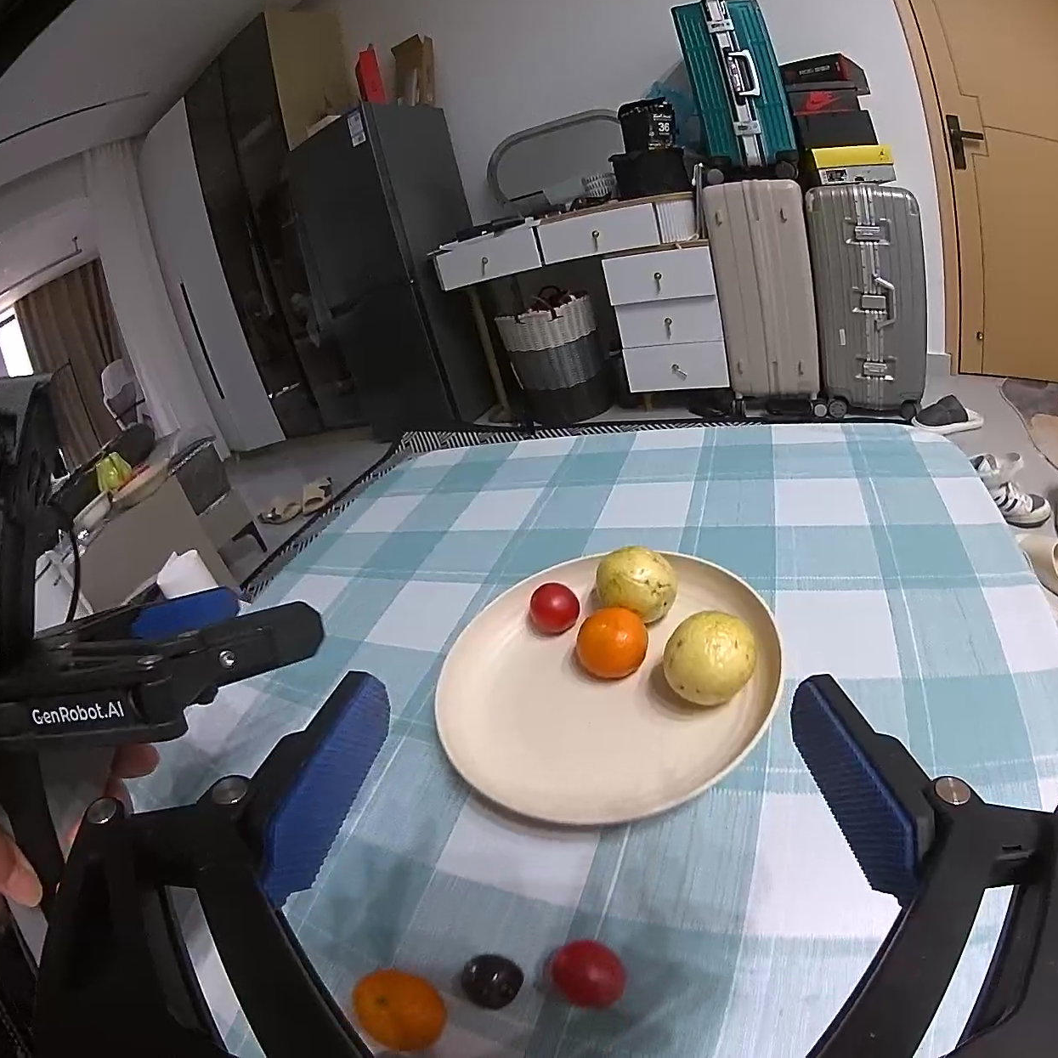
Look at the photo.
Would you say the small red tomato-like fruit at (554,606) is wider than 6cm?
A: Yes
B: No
B
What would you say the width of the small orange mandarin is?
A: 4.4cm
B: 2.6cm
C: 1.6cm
A
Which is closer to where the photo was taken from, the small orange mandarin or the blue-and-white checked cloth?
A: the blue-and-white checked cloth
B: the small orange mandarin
B
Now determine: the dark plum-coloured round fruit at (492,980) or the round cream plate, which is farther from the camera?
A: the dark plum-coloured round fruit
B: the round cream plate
B
